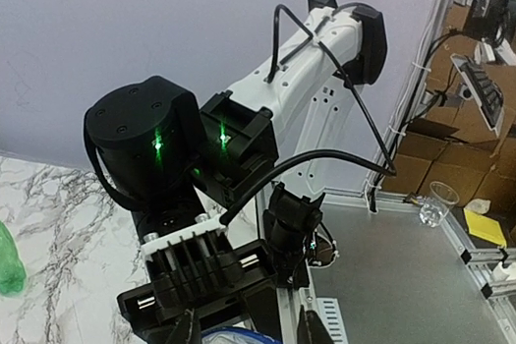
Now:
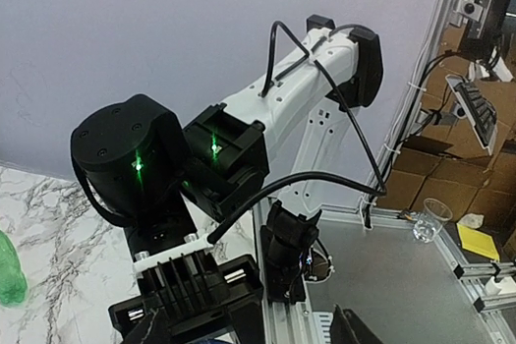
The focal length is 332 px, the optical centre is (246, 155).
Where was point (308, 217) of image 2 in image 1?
[312, 199]
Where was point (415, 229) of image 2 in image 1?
[421, 213]
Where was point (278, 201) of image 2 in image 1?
[281, 184]
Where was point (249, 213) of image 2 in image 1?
[254, 198]
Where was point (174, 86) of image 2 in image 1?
[173, 69]
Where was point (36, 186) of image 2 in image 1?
[36, 174]
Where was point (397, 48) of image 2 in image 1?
[400, 27]
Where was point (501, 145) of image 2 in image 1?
[508, 130]
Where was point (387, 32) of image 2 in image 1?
[390, 12]
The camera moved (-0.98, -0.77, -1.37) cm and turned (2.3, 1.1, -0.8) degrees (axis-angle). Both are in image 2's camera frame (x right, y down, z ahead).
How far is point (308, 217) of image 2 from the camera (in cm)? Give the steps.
Match in image 1: (312, 199)
Lens distortion: small
Corrected for the turn = (312, 199) rotated by (-2.3, -1.1, 0.8) degrees = (305, 213)
Parallax in y = 213 − 217 = -4 px, too small to triangulate
Estimated depth ≈ 51.6 cm
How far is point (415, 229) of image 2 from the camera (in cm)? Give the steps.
Match in image 1: (421, 213)
Lens distortion: too large to triangulate
Estimated depth ≈ 79.9 cm
